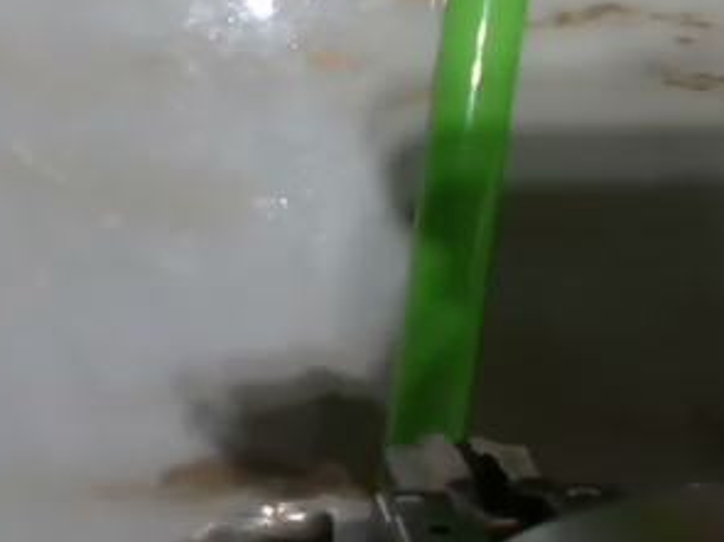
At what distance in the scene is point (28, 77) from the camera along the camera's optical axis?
28.0cm

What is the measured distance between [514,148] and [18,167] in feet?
0.423

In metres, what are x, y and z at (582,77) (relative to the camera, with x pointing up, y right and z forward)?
(0.049, 0.056, 0.286)

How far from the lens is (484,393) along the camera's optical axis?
0.300m

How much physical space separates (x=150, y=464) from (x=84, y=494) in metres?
0.020

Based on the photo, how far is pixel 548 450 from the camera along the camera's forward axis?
304 millimetres

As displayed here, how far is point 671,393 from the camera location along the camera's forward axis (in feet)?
0.991

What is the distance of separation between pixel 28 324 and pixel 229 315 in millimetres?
54

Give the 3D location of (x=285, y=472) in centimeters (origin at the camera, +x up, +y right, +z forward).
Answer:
(-5.4, -2.1, 30.3)

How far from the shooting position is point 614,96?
0.287 meters

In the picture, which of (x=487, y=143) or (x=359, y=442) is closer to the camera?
(x=487, y=143)

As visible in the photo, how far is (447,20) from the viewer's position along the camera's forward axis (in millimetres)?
267

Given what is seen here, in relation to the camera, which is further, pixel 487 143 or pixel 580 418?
pixel 580 418

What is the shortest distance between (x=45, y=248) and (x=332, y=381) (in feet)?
0.276

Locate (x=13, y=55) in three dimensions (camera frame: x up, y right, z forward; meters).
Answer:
(0.056, -0.090, 0.279)

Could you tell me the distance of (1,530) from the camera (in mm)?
303

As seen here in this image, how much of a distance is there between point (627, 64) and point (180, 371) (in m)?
0.140

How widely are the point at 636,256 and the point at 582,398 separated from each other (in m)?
0.040

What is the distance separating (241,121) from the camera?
0.933 feet

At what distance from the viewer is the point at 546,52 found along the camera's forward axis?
284mm
